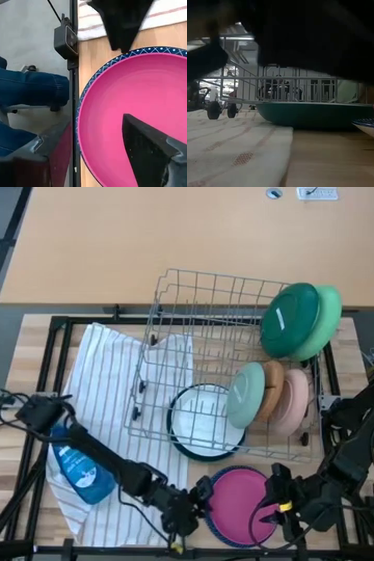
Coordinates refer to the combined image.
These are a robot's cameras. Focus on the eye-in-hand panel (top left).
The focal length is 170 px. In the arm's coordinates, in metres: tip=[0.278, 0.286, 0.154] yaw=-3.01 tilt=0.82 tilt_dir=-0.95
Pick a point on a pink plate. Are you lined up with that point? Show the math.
Pink plate: at (161, 104)
Where the gripper would land if lowered vertically: (139, 138)
Gap right in the image ≈ 0.036 m
Gap up in the image ≈ 0.044 m
Image right, in the arm's axes = (cos(yaw), sin(yaw)) = (cos(-3.01), sin(-3.01)) = (-0.991, -0.131)
Image up, in the arm's axes = (-sin(yaw), cos(yaw)) = (0.131, -0.991)
Move = gap right × image right + gap up × image up = 0.036 × (-0.991, -0.131) + 0.044 × (0.131, -0.991) = (-0.030, -0.048) m
Goal = tip + move = (0.278, 0.286) + (-0.030, -0.048) = (0.248, 0.238) m
Distance to move = √((-0.030)² + (-0.048)²) = 0.057 m
Lined up (within 0.02 m)? 0.057 ≥ 0.02, so no
